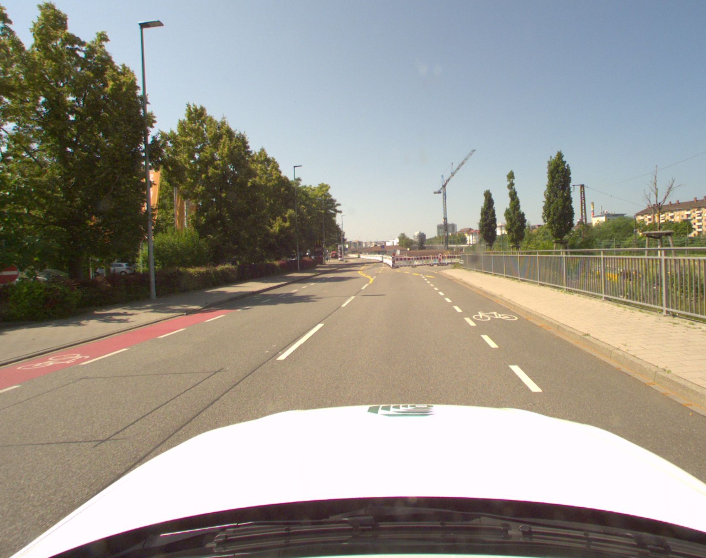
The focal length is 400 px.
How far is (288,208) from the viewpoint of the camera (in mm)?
38997

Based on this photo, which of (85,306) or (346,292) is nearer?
(85,306)

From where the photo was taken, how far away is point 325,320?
9.64 meters

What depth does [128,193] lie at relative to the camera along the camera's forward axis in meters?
16.4

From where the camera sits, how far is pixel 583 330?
666 cm

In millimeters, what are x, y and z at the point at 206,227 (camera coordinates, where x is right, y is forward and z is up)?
(-8713, 25377, 3127)

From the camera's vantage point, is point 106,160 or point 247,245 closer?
point 106,160

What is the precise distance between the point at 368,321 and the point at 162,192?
69.8 feet

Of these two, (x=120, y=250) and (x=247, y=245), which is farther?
(x=247, y=245)

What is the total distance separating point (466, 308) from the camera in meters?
10.7

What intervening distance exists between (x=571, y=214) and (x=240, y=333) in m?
14.7

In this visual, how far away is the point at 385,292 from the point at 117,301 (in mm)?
9202

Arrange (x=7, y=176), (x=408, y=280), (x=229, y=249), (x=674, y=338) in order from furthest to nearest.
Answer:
(x=229, y=249), (x=408, y=280), (x=7, y=176), (x=674, y=338)

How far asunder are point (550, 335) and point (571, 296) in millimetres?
4711

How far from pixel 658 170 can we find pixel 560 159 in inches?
275

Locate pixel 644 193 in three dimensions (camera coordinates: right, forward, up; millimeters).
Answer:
(7899, 9995, 2259)

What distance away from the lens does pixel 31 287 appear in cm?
1160

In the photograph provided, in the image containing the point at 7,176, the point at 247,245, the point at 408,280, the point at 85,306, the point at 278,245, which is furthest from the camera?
the point at 278,245

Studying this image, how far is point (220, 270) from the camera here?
73.3 feet

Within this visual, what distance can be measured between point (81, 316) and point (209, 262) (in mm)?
11652

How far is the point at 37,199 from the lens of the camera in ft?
46.3

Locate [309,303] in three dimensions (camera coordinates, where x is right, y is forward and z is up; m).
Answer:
(-1.33, 13.53, -0.78)

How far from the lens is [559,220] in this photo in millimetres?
16589
